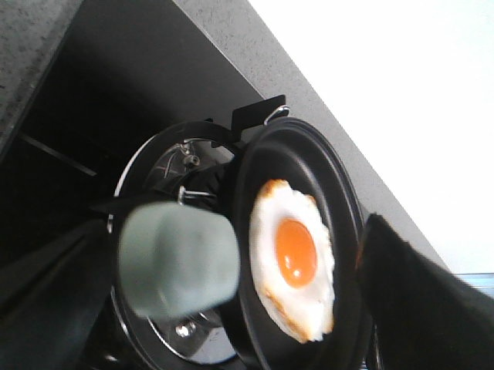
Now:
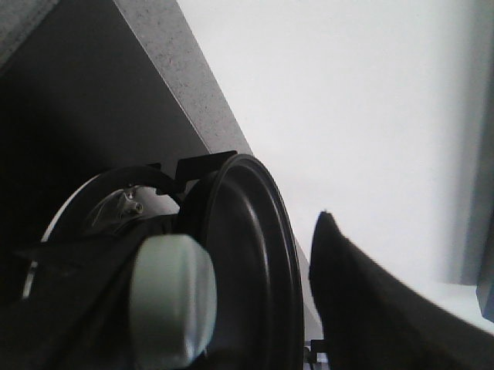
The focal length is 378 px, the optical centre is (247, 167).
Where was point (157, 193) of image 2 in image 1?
[212, 145]
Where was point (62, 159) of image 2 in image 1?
[124, 126]
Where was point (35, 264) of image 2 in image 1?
[111, 216]
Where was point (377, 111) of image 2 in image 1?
[450, 23]
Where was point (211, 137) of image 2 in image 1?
[269, 84]
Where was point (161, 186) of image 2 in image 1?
[217, 138]
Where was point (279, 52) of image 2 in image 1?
out of view
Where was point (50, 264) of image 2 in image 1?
[122, 215]
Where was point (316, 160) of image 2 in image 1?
[389, 90]
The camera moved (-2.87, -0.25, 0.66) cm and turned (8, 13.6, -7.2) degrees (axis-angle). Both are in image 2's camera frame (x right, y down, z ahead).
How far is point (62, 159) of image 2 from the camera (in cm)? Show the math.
Same point in image 1: (124, 126)
Lens distortion: small
Corrected for the turn = (124, 126) rotated by (-8, -13.6, 7.2) degrees = (20, 155)
Parallax in x = 20 − 62 = -42 px
Pixels from centre = 20 − 247 = -227 px
Depth = (focal length × move right − pixels from centre × move ahead) ÷ parallax = (378 × (-2.87) − (-227) × 0.66) ÷ (-42) = (-1084.86 − (-149.82)) ÷ (-42) = -935.04 ÷ (-42) = 22.3 cm
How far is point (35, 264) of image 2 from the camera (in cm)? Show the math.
Same point in image 1: (111, 216)
Lens distortion: small
Corrected for the turn = (111, 216) rotated by (-8, -13.6, 7.2) degrees = (-18, 255)
Parallax in x = -18 − 35 = -53 px
Pixels from centre = -18 − 247 = -265 px
Depth = (focal length × move right − pixels from centre × move ahead) ÷ parallax = (378 × (-2.87) − (-265) × 0.66) ÷ (-53) = (-1084.86 − (-174.9)) ÷ (-53) = -909.96 ÷ (-53) = 17.2 cm
